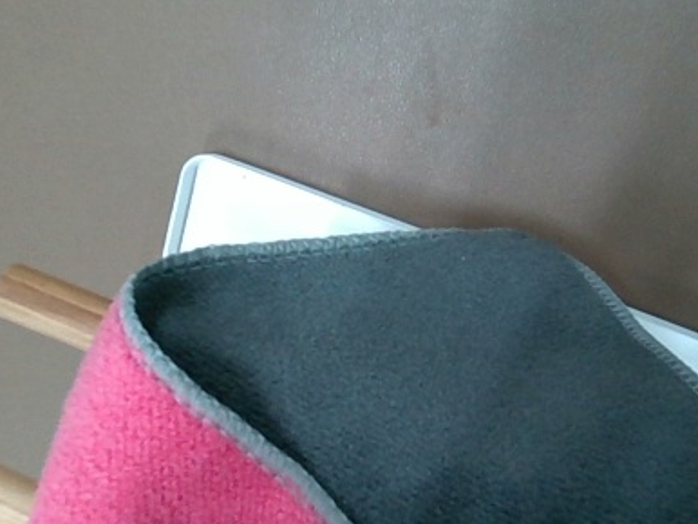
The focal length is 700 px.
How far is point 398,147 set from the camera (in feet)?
0.835

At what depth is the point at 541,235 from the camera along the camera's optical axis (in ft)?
0.819

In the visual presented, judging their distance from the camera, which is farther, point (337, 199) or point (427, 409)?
point (337, 199)

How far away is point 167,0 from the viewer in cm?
26.2

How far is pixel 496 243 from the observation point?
0.216 meters

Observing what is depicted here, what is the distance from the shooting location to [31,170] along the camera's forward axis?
29.4 centimetres

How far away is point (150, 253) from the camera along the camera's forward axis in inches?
11.41

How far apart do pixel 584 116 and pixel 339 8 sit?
92 millimetres

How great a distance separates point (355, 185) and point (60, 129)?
0.122 m

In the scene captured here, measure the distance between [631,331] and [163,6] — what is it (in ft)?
0.648

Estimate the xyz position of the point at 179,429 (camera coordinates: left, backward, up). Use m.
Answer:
(0.035, -0.143, -0.034)

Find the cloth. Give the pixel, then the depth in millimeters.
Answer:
(481, 371), 177 millimeters

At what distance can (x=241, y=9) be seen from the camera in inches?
10.09

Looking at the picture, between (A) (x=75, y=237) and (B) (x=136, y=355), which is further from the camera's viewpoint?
(A) (x=75, y=237)

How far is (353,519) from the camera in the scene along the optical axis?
0.145m

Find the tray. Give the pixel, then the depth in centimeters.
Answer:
(245, 199), 26.9 centimeters

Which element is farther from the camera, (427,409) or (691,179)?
(691,179)

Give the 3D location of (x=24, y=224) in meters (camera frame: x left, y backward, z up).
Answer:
(0.137, -0.301, 0.015)
